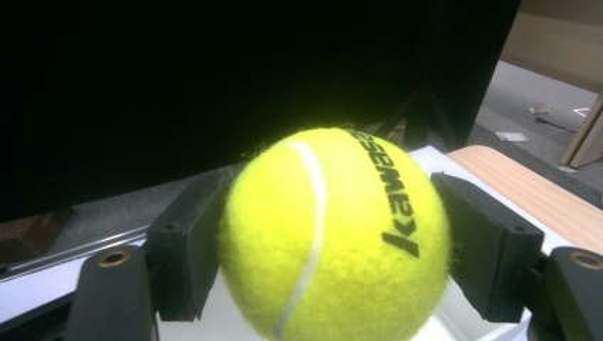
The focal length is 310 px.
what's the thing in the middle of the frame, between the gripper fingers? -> a yellow-green tennis ball
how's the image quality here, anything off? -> It's a bit soft and grainy, and the big panel at the back is nearly pure black.
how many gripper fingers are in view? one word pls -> Two
What is the depth value of the yellow-green tennis ball seen at (334,235)? -> Approximately 62 millimetres
Checking: how far is the yellow-green tennis ball seen at (334,235) from pixel (256,93)? -> Approximately 1100 millimetres
Given pixel (435,117) and pixel (260,87), return the one closer to the camera. -> Pixel (260,87)
Is the distance from the camera to pixel (322,67) greater than the distance to pixel (93,78)? (Y/N) -> Y
